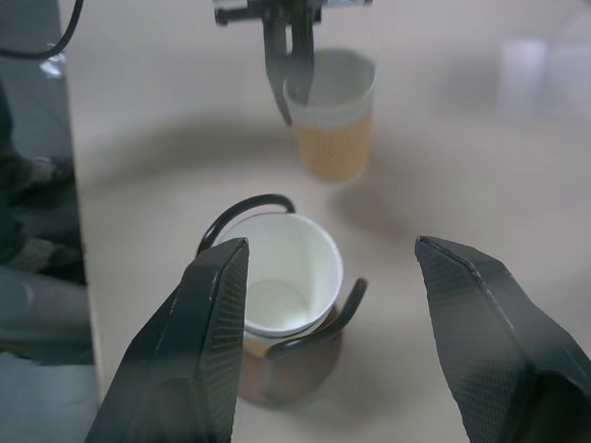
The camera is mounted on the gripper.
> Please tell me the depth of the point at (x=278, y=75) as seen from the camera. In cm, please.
Around 28.5 cm.
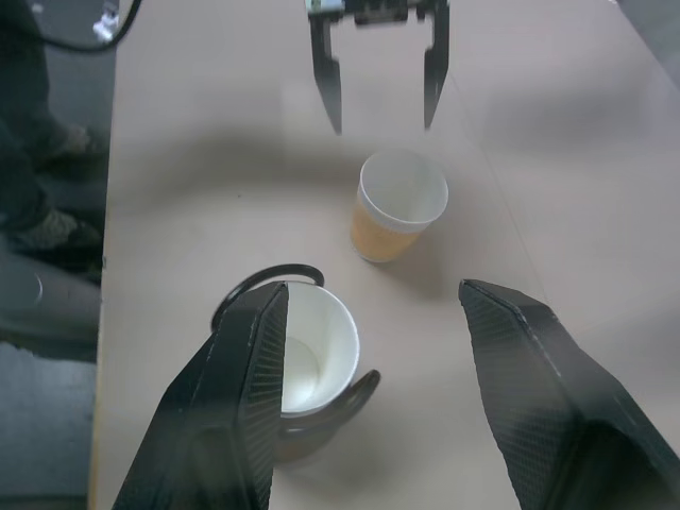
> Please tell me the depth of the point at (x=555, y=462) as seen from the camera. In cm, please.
Around 6.3 cm.
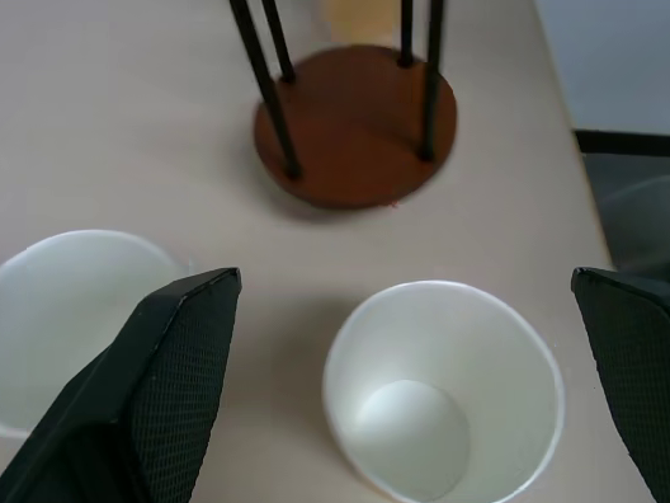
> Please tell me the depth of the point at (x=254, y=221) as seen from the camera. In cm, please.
Around 28.6 cm.
